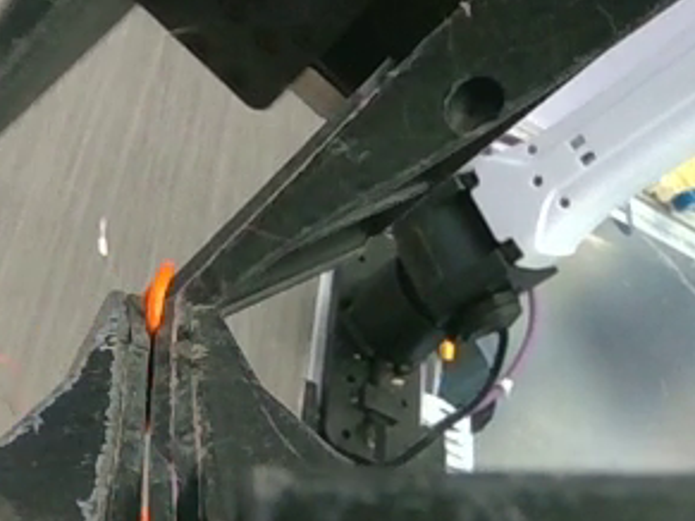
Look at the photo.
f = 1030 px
[INFO] the point at (182, 292) depth estimate: 16.8 cm
[INFO] Euclidean distance the point at (96, 280) to the point at (106, 467): 53.8 cm
[INFO] the point at (130, 457) to the point at (533, 276) dist: 53.9 cm
[INFO] depth order the point at (96, 280) vs the point at (106, 467) - farther: The point at (96, 280)
[INFO] far object the point at (130, 457) vs the point at (533, 276): The point at (533, 276)
[INFO] the point at (600, 84) z distance from camera: 56.8 cm
[INFO] the point at (693, 407) depth: 89.1 cm
